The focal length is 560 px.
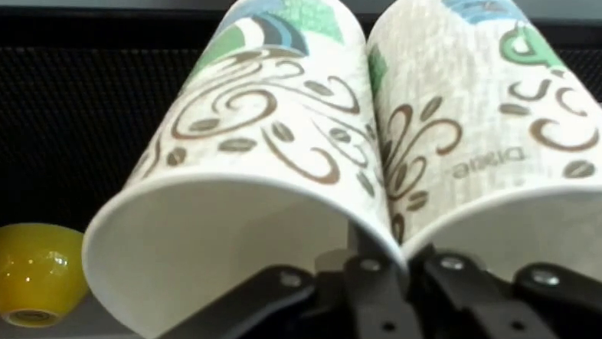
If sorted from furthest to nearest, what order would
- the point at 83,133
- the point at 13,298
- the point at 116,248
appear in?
1. the point at 13,298
2. the point at 83,133
3. the point at 116,248

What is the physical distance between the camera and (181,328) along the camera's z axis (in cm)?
10.4

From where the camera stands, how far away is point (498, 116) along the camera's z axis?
150mm

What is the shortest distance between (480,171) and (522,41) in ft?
0.203

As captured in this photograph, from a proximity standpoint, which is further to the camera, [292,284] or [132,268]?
[132,268]

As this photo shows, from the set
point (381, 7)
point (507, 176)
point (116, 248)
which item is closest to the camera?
point (507, 176)

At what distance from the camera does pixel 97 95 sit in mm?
318

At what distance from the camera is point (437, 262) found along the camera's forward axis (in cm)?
12.9

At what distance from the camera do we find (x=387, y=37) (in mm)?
211

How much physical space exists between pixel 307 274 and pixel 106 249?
0.062m

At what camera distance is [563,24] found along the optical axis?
0.312 m

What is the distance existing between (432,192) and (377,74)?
0.240 feet

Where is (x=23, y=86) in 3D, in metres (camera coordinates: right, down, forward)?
(-0.153, -0.046, 0.306)

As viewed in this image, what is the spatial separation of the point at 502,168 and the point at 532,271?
0.026m

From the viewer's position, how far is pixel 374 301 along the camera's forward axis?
106 mm

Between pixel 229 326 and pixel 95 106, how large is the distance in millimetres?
256

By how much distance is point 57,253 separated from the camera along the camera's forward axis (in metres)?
0.425

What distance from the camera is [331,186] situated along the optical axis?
0.132m

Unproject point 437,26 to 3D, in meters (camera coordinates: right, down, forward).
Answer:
(0.046, -0.049, 0.193)

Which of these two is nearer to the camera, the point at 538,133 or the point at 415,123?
the point at 538,133

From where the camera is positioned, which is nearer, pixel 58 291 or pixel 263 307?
pixel 263 307

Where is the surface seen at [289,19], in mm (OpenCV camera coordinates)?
(-4, -50, 190)

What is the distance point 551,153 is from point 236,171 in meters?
0.076
